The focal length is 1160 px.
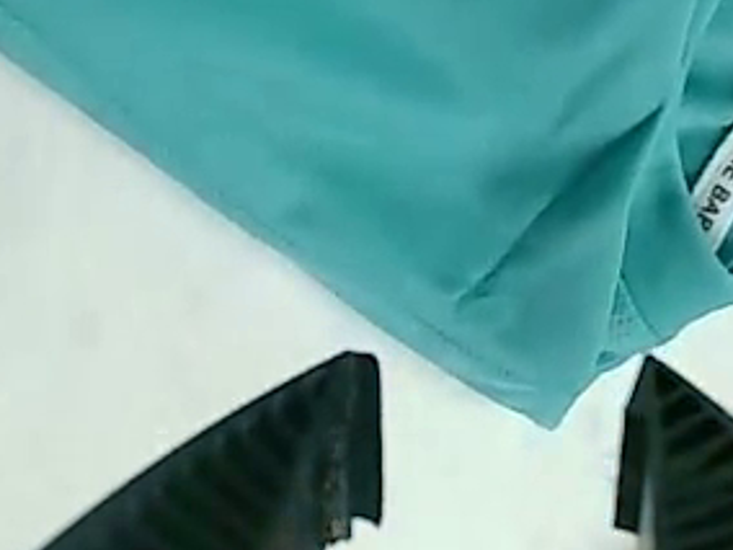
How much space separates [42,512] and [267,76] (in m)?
0.100

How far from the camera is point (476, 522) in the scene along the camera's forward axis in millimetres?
252

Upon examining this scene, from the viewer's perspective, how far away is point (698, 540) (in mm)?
99

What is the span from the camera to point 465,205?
220 millimetres

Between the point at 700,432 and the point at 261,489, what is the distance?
4.4 cm

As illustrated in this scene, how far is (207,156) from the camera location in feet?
0.724

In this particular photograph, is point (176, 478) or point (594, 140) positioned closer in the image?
point (176, 478)

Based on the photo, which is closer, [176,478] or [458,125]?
[176,478]

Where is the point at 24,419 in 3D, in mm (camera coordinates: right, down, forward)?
(-67, 28, 237)

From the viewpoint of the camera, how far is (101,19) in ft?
0.683

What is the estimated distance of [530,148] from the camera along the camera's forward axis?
0.706 ft

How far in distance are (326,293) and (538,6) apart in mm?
72

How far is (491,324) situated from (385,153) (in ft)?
0.127

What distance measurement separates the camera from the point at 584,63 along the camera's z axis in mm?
208

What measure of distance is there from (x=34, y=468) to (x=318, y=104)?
9.3 cm

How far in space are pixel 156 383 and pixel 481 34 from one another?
0.312ft

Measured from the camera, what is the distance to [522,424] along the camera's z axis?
0.813ft

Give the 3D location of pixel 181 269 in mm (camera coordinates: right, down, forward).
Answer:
(-36, -1, 233)

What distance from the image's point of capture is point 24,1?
0.205m

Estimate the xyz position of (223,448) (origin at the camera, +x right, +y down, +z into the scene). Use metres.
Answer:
(-0.014, 0.017, 0.115)
